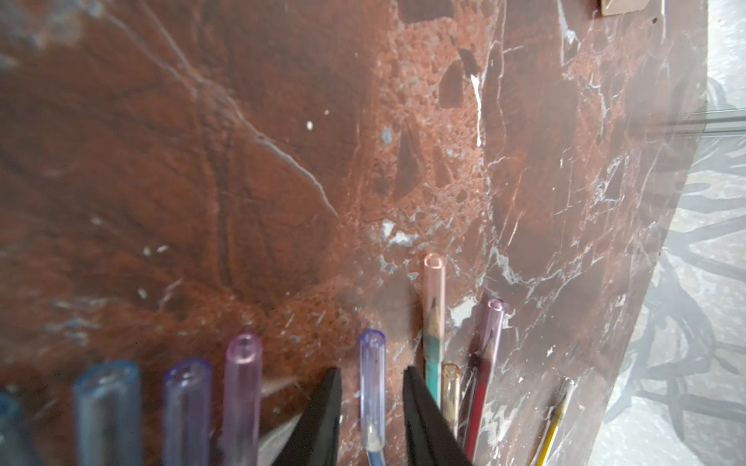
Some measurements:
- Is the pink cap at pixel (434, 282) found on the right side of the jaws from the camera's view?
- yes
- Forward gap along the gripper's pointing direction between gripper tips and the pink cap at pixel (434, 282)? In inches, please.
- 1.1 inches
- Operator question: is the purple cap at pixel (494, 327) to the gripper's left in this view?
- no
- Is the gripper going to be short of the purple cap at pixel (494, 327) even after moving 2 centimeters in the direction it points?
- yes
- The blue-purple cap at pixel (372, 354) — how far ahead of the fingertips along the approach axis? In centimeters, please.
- 0.8 centimeters
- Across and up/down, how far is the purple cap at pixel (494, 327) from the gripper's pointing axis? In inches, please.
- 2.7 inches right, 0.9 inches down
